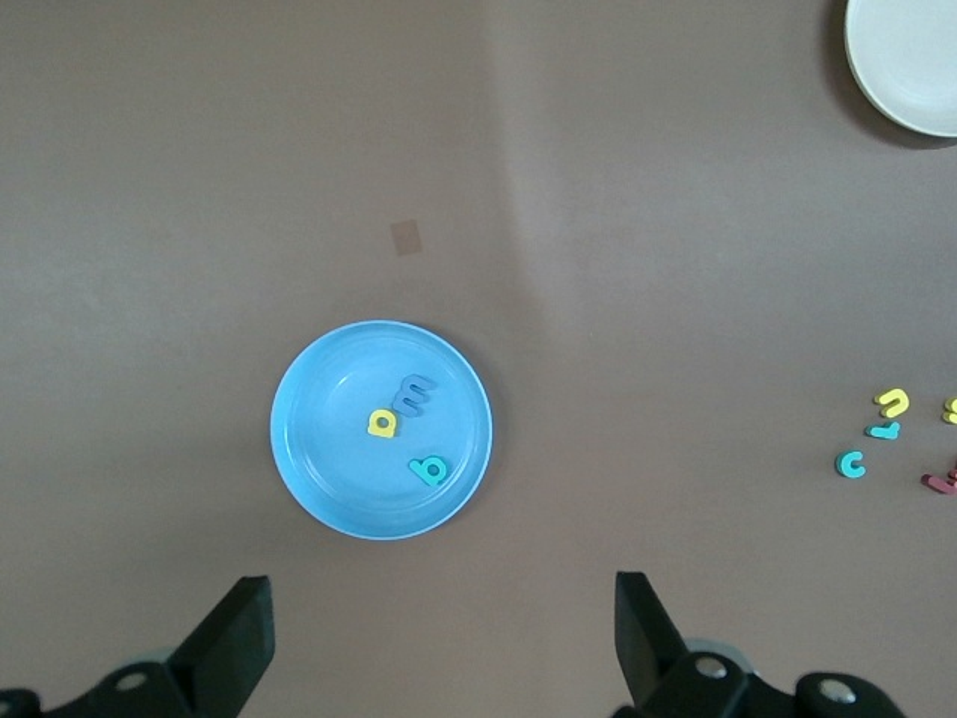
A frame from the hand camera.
Align with the blue plate seen at (374,485): left or right?

left

